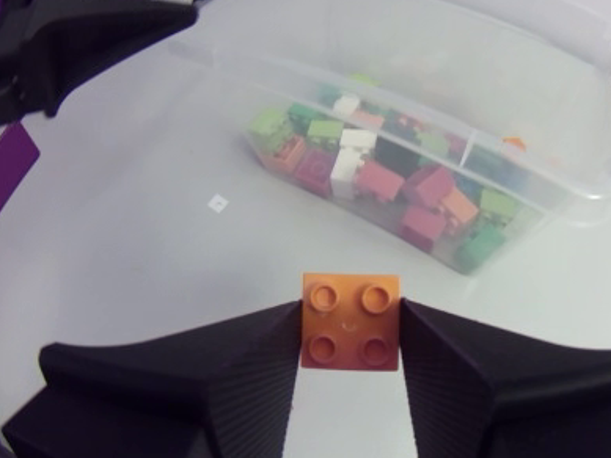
* **the orange brick at 351,323 distance from lens:** 0.101 m.
* **camera depth of pixel 418,221:** 0.241 m.
* **the container at 581,187 range from camera:** 0.103 m.
* **nearer the camera, pixel 237,342 or pixel 457,223:** Pixel 237,342.
* **pixel 362,63 depth:** 0.333 m.
